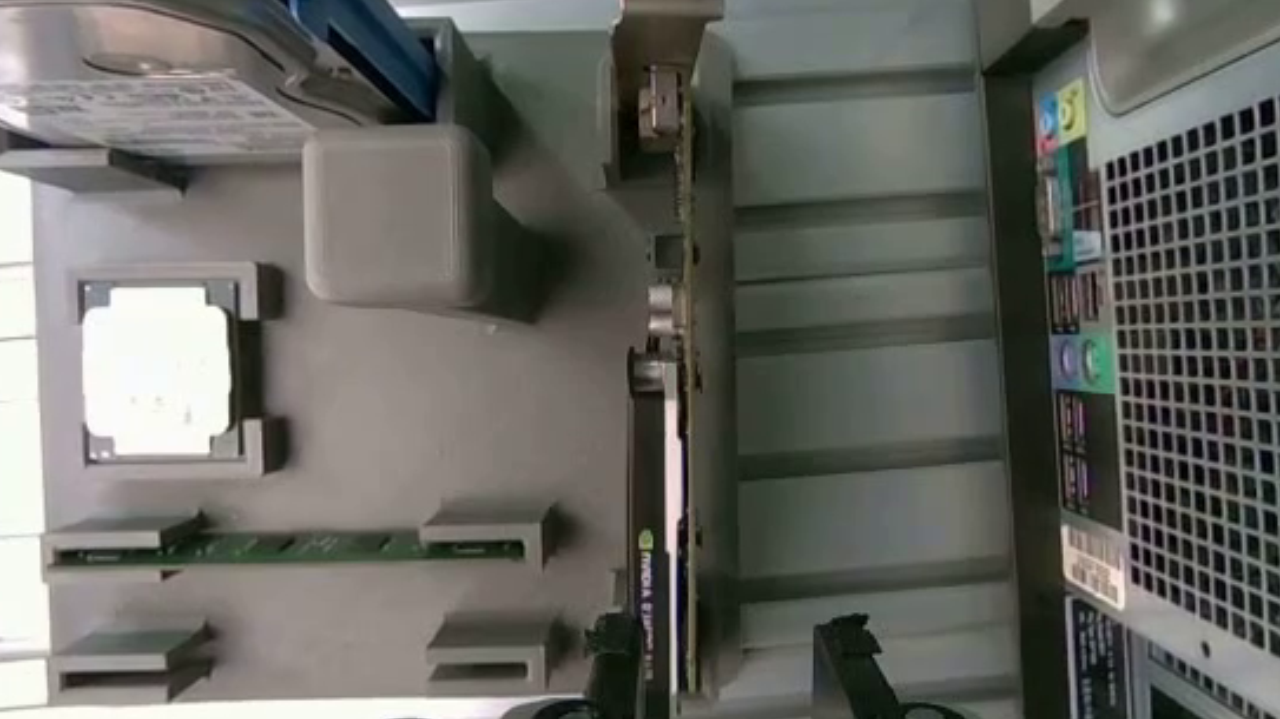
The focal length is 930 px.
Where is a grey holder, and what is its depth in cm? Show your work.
Pixel: (406, 225)
Edges: (424, 126), (424, 309)
Apparent span = 309 - 126 = 183 px
Real span ≈ 3.0 cm
Distance from the camera = focal length × real span / apparent span = 930 × 3.0 / 183 = 15.2 cm
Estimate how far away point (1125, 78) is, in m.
0.228
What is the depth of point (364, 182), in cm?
15.0
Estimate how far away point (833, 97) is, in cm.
29.5
